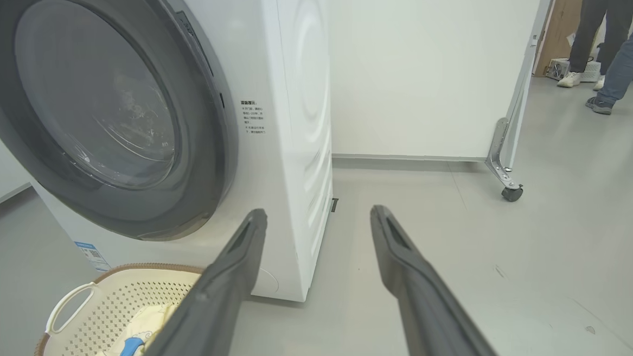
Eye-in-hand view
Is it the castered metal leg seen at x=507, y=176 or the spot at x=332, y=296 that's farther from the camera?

the castered metal leg seen at x=507, y=176

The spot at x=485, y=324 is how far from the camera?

0.538 m

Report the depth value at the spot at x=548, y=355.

0.478 m

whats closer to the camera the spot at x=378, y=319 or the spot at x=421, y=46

the spot at x=378, y=319

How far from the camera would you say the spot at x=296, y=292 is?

0.564 m

